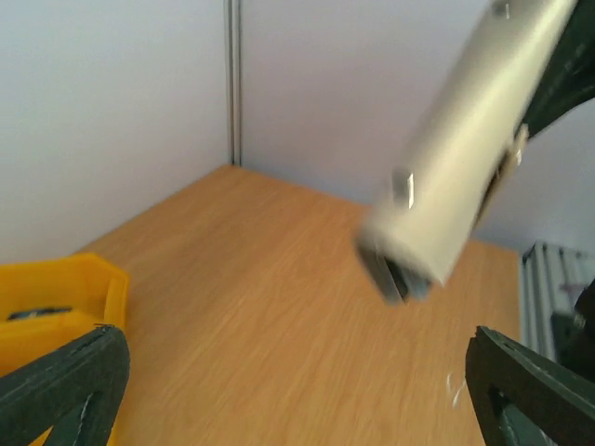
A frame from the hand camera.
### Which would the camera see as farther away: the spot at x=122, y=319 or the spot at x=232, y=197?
spot at x=232, y=197

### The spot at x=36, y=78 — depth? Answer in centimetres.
48.9

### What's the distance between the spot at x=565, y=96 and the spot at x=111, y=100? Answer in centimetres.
63.0

